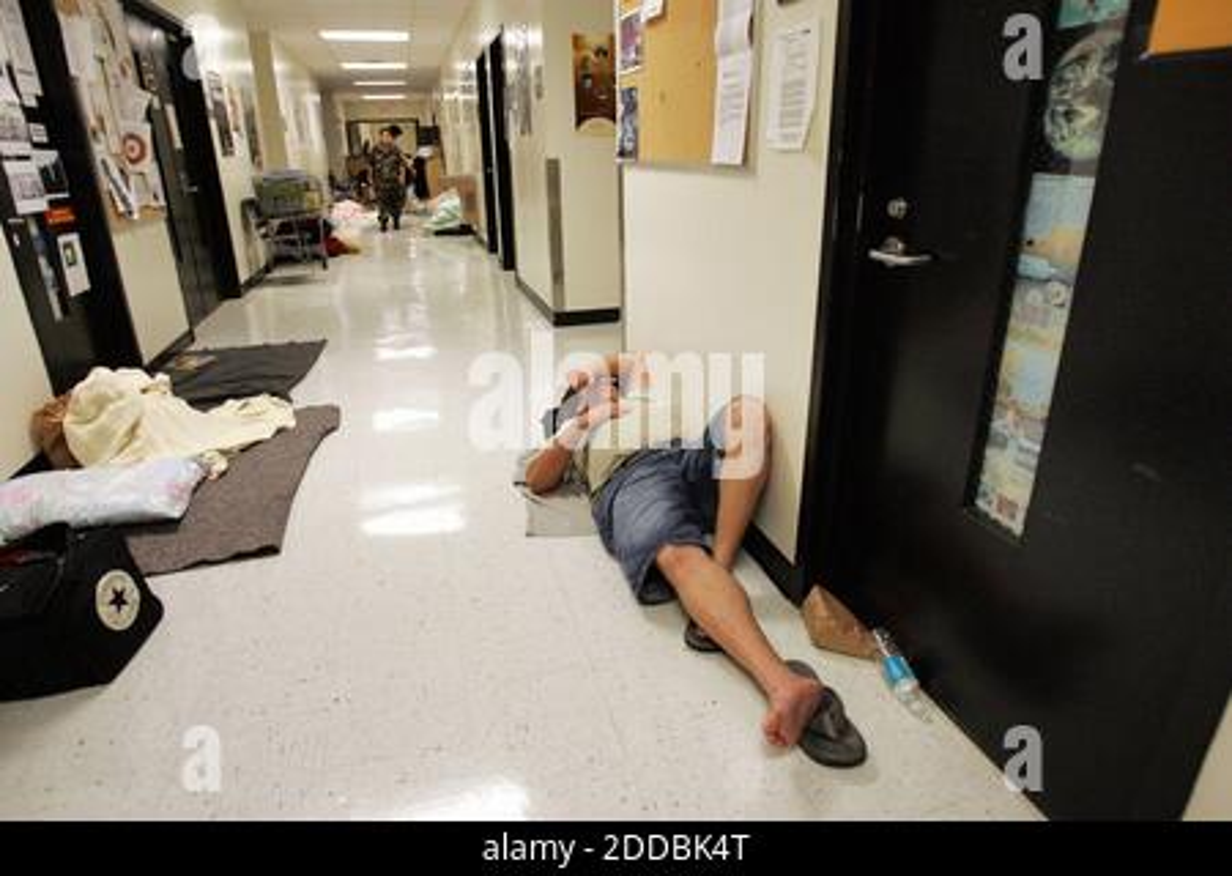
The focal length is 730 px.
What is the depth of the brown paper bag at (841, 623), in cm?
181.7
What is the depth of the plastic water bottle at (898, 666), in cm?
165.1
